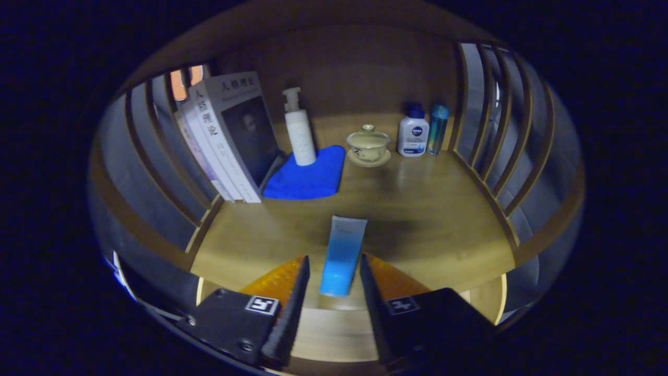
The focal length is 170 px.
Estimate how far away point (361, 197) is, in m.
0.27
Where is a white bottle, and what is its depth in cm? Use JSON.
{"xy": [414, 126], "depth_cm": 28.2}
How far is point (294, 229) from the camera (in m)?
0.23
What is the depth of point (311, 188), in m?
0.28
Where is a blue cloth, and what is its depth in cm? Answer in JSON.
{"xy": [300, 181], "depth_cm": 28.9}
